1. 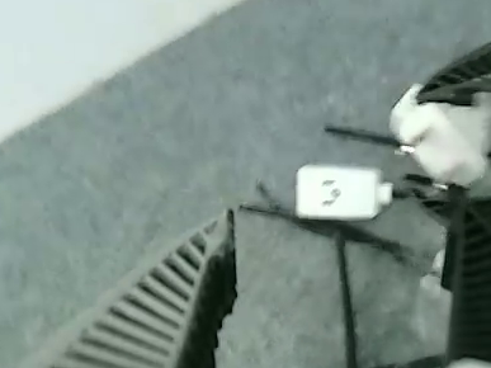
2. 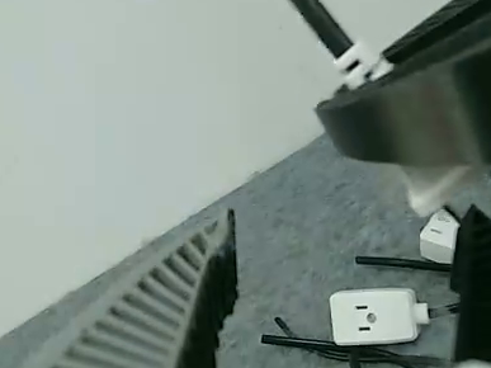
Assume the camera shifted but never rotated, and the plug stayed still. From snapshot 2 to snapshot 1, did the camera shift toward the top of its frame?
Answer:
no
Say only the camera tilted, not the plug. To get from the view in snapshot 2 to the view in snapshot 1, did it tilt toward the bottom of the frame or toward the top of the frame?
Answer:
toward the bottom of the frame
